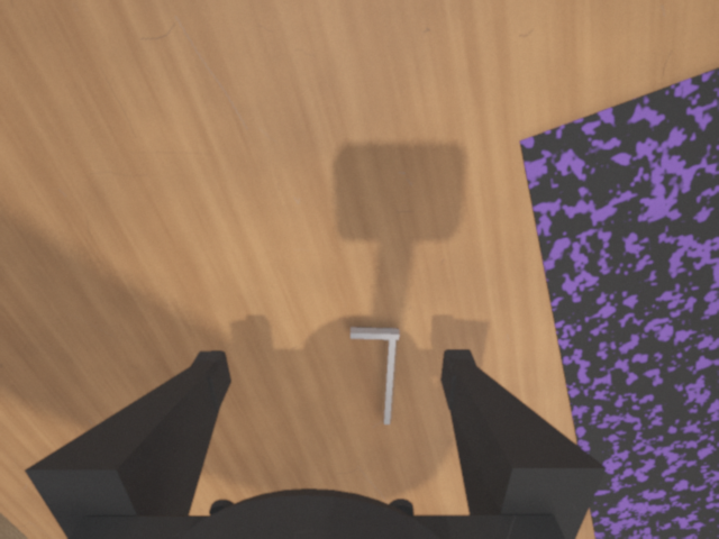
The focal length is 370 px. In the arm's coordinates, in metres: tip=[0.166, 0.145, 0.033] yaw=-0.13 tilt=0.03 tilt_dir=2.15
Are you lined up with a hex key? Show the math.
Hex key: pixel (389, 363)
Spot straight below the gripper: (343, 304)
Offset right in the image ≈ 0.022 m
Offset up in the image ≈ -0.030 m
Image right, in the arm's axes = (cos(yaw), sin(yaw)) = (cos(-0.13), sin(-0.13)) = (0.992, -0.130)
Image up, in the arm's axes = (-sin(yaw), cos(yaw)) = (0.130, 0.992)
Move = offset right * image right + offset up * image up = 0.022 * (0.992, -0.130) + (-0.030) * (0.130, 0.992) = (0.018, -0.033) m
Target = tip + move = (0.166, 0.145) + (0.018, -0.033) = (0.184, 0.112) m
Distance to move = sqrt(0.018^2 + (-0.033)^2) = 0.038 m
Lined up (within 0.02 m)? 0.038 >= 0.02, so no
